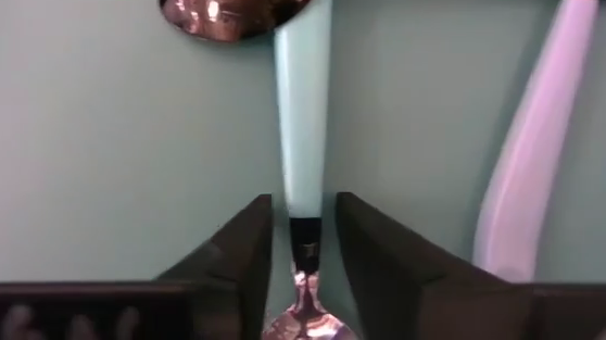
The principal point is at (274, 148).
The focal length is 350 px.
Output the position of the light teal handle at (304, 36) relative to the camera: x, y, z in millimeters, axes x right, y down, z forward.
=> (8, -30, 95)
